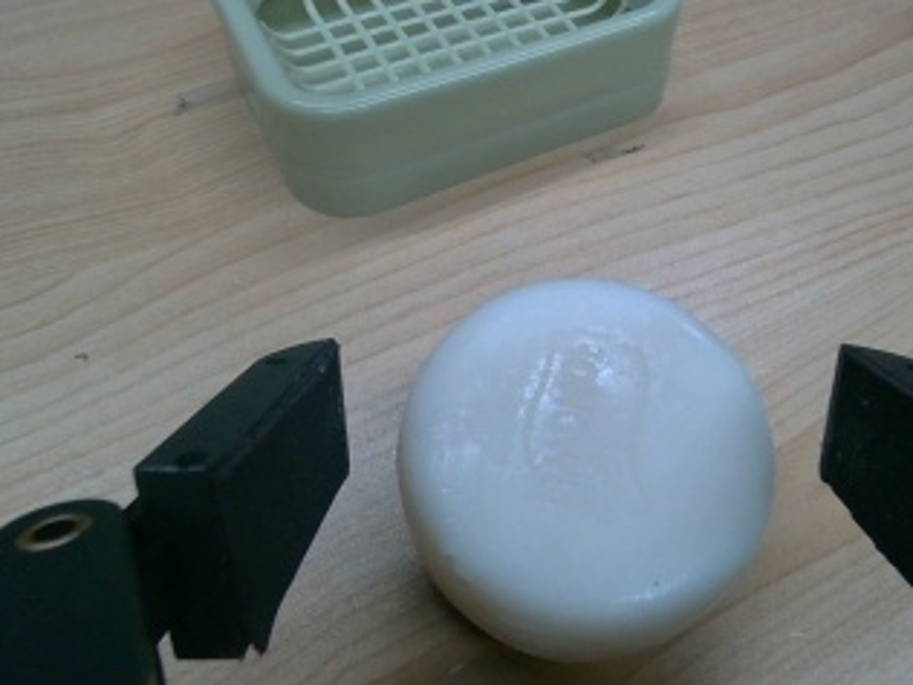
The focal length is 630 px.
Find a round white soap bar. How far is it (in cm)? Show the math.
Pixel: (587, 449)
Endpoints: (450, 335), (716, 600)
Size in pixels = sqrt((716 - 450)**2 + (600 - 335)**2) = 375 px
Real size ~ 6.1 cm
Distance = focal length * real size / size in pixels = 630 * 6.1 / 375 = 10.2 cm
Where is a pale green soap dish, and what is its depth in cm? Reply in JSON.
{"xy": [414, 88], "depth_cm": 15.0}
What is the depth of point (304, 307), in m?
0.155
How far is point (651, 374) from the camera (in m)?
0.108
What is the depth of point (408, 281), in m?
0.161
